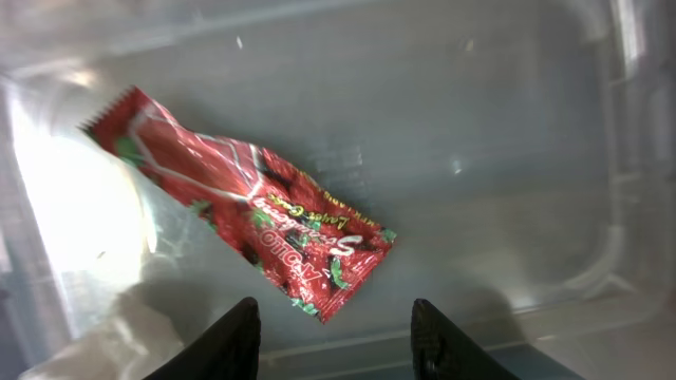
1. How wide must the gripper open to fit around the small red crinkled snack wrapper near (313, 244)? I need it in mm.
42 millimeters
2. Along its longest axis, how long is the small red crinkled snack wrapper near (313, 244)? I need it in mm.
136 millimeters
